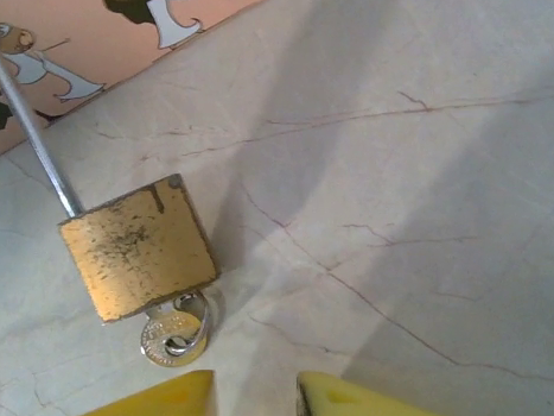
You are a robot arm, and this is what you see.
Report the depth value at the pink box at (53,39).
Maybe 4.7 in.
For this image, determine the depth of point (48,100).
Point (48,100) sits about 5.5 in away.
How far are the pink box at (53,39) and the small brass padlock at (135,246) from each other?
2.4 in or so.
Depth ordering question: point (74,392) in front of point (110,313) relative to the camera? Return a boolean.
false
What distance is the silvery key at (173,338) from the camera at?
Estimated at 4.3 in.
